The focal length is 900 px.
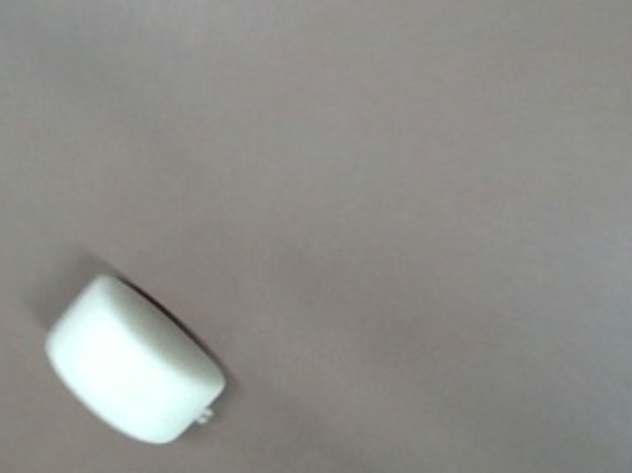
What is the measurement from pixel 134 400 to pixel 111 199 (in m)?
0.08

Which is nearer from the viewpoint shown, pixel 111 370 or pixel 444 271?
pixel 111 370

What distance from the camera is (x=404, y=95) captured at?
0.34 metres

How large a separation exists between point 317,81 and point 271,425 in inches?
5.43

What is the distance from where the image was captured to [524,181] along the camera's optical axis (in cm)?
34.4

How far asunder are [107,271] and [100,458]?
0.255 ft

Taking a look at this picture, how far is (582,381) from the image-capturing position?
1.175 ft

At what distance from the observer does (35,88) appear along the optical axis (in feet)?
1.11

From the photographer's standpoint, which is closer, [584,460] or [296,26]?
[296,26]

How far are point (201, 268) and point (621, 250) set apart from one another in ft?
0.53

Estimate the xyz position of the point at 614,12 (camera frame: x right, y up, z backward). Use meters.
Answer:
(0.111, 0.084, -0.333)

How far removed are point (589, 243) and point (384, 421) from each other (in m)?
0.11

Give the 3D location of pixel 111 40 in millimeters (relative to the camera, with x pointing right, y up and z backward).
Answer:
(-78, 75, -335)

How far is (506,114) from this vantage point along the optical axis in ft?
1.11

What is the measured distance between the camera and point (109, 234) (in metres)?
0.35

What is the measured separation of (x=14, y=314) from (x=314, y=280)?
4.75 inches

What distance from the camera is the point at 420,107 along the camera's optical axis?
1.114 feet

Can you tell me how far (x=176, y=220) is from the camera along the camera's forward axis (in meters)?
0.35

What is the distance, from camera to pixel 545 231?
348mm

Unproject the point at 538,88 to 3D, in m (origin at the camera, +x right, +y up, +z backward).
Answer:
(0.084, 0.056, -0.338)

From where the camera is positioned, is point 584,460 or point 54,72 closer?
point 54,72
